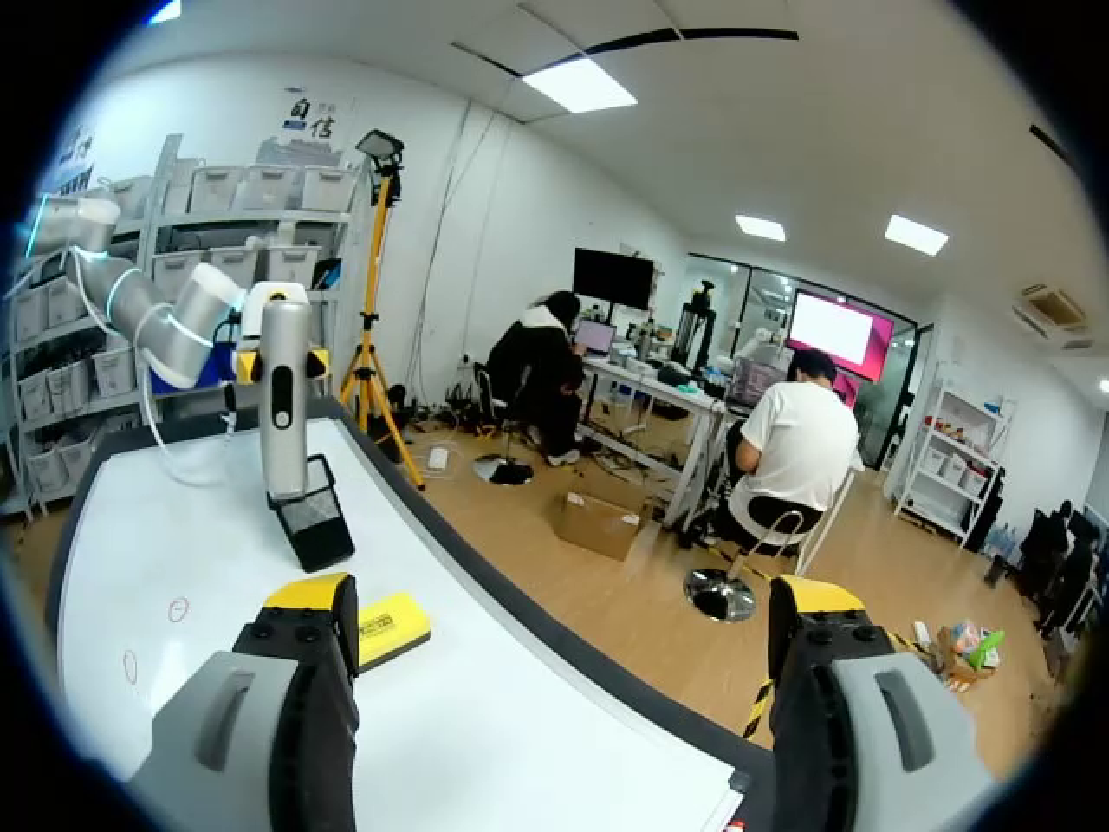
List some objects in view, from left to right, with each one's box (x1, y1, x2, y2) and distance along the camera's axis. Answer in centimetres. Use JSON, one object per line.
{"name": "black mesh pen holder", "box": [267, 454, 355, 572], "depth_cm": 30.2}
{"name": "white plastic storage bin", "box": [267, 246, 319, 288], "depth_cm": 125.0}
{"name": "white plastic storage bin", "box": [302, 166, 357, 213], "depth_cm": 122.7}
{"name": "yellow tripod", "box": [340, 175, 425, 491], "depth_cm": 170.7}
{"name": "yellow whiteboard eraser", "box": [359, 593, 431, 673], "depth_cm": 26.6}
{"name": "cardboard box", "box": [556, 463, 646, 560], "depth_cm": 154.9}
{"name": "black monitor", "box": [574, 248, 653, 310], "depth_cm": 234.8}
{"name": "pink display screen", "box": [787, 291, 894, 381], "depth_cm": 142.4}

